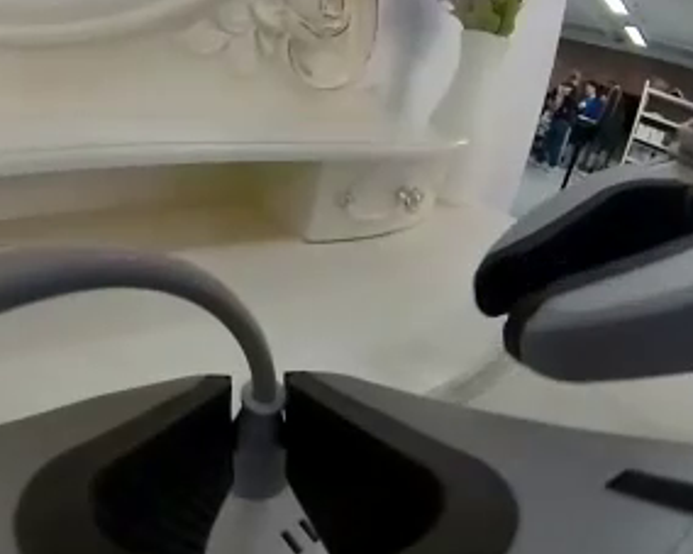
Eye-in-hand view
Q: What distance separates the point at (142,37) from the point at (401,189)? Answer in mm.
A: 246 millimetres
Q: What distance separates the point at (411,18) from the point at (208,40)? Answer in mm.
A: 295 millimetres
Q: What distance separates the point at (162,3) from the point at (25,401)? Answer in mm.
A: 267 millimetres
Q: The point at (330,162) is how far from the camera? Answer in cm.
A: 26.2 centimetres
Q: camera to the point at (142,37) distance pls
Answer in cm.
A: 20.4 centimetres
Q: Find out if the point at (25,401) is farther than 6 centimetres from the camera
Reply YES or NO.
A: YES
